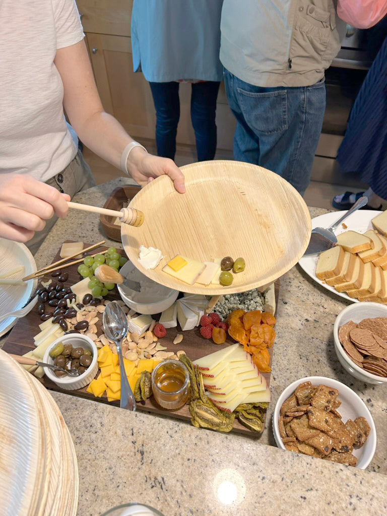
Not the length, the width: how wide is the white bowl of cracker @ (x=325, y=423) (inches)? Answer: 6.1 inches
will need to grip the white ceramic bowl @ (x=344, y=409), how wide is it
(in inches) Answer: 5.9 inches
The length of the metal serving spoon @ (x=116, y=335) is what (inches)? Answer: 7.1 inches
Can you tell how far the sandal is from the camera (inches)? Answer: 74.6 inches
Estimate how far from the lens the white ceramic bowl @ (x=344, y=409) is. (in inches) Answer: 28.1 inches
